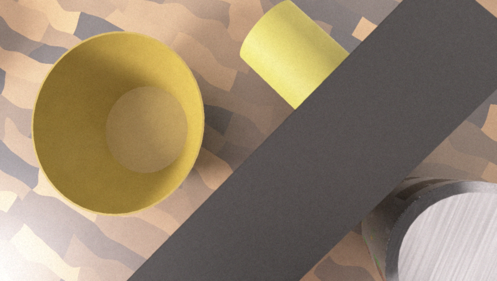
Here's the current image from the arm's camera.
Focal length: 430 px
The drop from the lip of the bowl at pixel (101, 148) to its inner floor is 4.7 cm.
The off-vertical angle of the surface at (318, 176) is 90 deg.
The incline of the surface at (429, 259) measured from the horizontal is 0 deg.
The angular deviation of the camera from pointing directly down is 11 deg.
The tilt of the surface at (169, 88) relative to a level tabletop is 56 deg.
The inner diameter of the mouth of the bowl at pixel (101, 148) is 11.1 cm.
